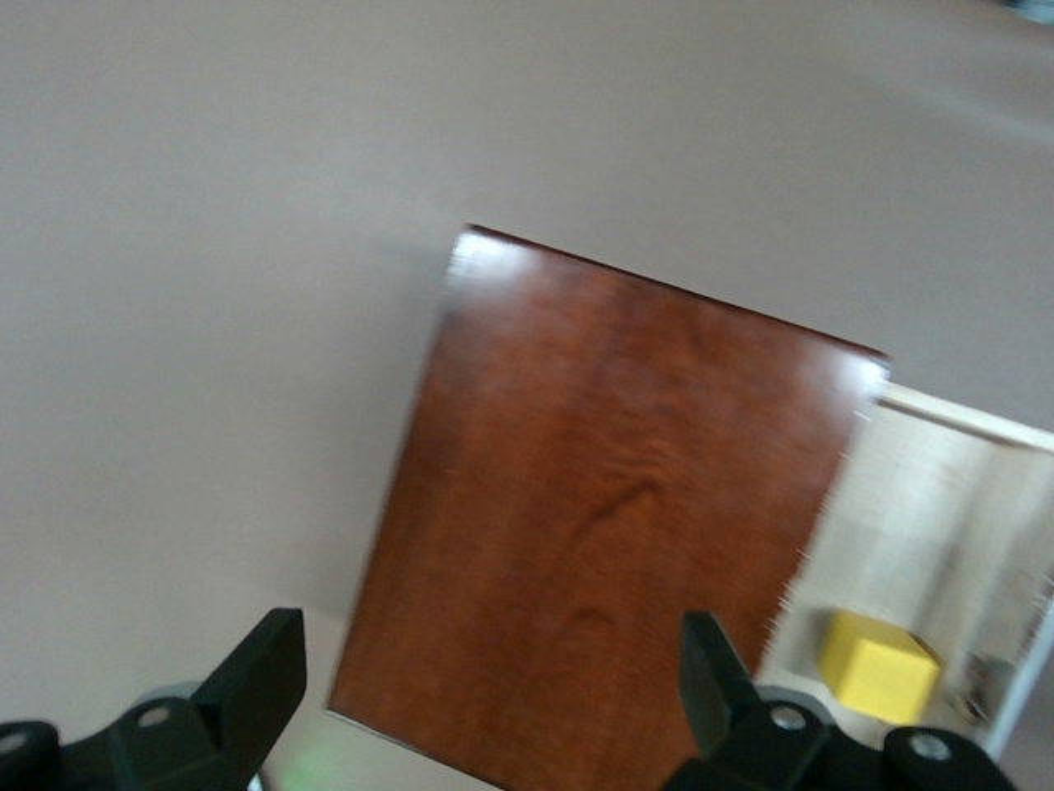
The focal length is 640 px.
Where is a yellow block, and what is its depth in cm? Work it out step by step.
Pixel: (876, 668)
Edges: (861, 710), (892, 627)
Size in the image = √((892 - 861)² + (710 - 627)²) = 89 px
Physical size ≈ 6.1 cm
Depth = focal length × physical size / size in the image = 640 × 6.1 / 89 = 43.9 cm
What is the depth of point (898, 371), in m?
0.551
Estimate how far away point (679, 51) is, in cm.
56.0
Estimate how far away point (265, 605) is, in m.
0.682
